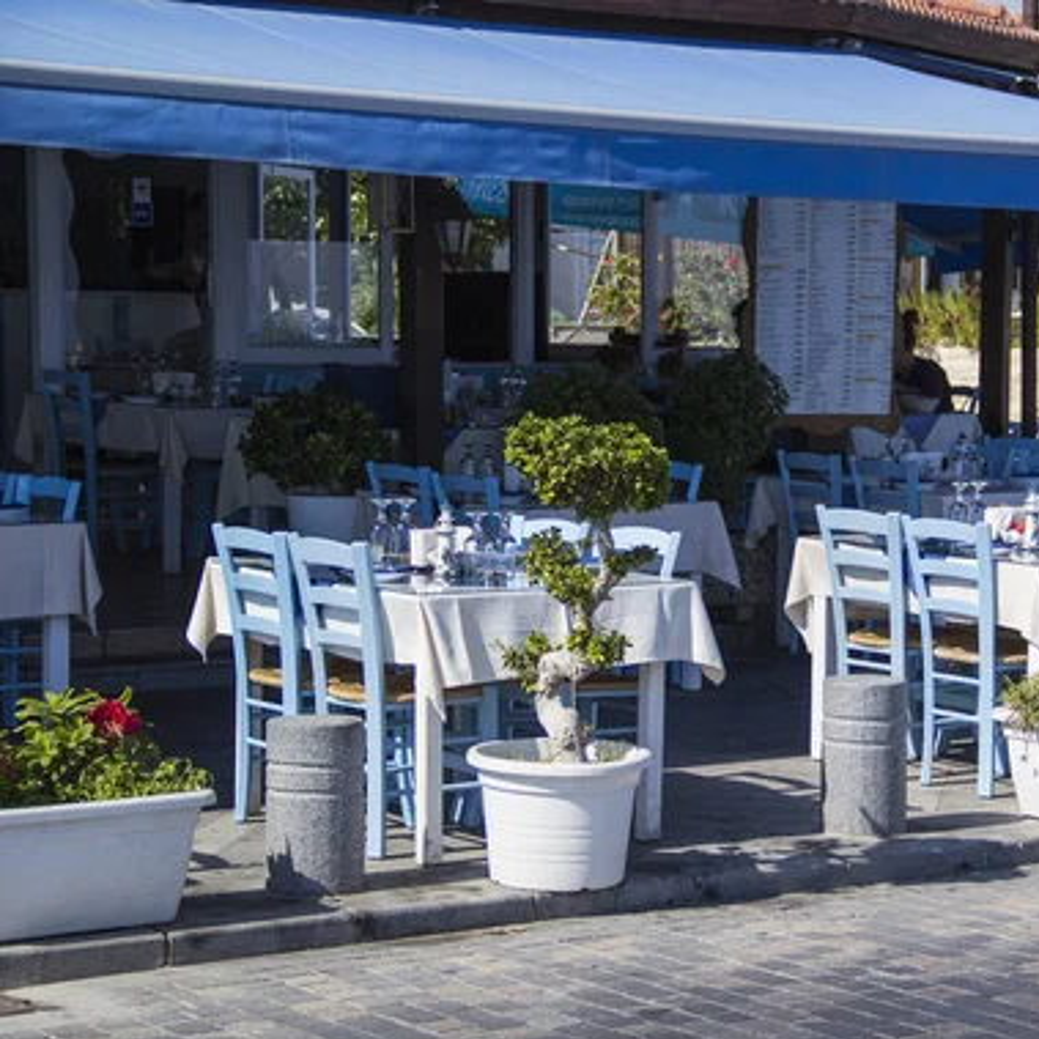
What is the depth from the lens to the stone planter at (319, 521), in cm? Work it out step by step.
Edges: (287, 517), (360, 518)
Physical span across the view ≈ 36.9 cm
Span in the image = √((360 - 287)² + (518 - 517)²) = 73 px
Focal length ≈ 2570 px
Depth = focal length × physical span / span in the image = 2570 × 36.9 / 73 = 1299.1 cm
